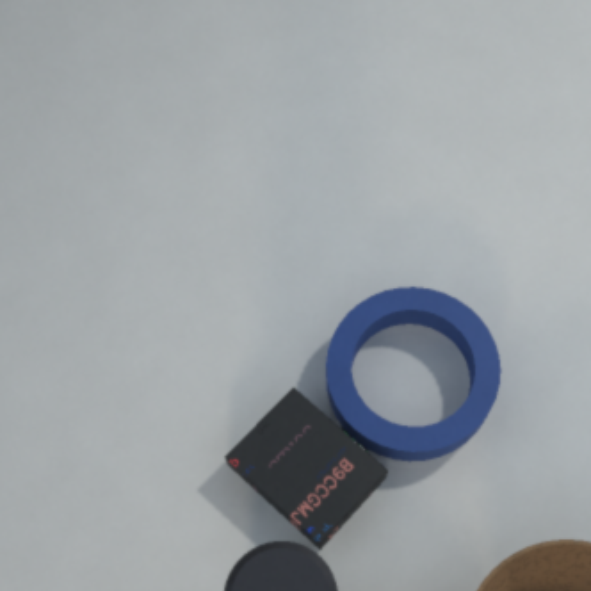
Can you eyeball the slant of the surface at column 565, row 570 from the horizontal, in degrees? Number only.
60
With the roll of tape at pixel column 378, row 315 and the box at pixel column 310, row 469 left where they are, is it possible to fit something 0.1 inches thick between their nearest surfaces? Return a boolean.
True
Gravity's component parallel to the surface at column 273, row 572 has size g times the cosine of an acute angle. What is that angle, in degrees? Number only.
90
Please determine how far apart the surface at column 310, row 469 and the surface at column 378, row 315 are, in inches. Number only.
4.2
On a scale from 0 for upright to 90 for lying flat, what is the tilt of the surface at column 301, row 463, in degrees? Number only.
90
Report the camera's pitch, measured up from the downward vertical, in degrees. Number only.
24
